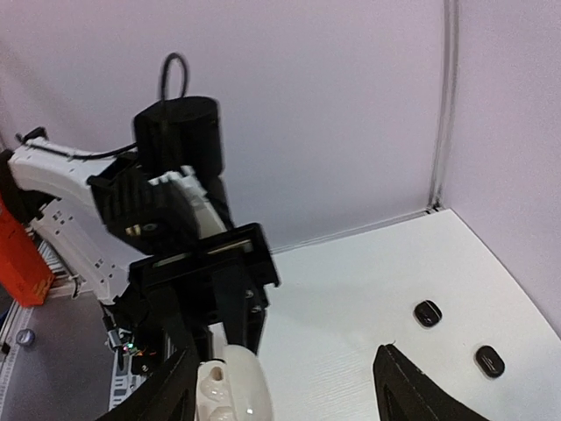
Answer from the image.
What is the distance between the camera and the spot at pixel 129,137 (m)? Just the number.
0.537

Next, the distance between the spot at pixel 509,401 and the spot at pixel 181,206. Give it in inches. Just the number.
22.2

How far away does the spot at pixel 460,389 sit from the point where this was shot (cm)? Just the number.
37.0

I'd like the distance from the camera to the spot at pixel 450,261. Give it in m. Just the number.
0.592

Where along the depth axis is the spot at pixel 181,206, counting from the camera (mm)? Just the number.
134

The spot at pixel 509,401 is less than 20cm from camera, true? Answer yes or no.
no

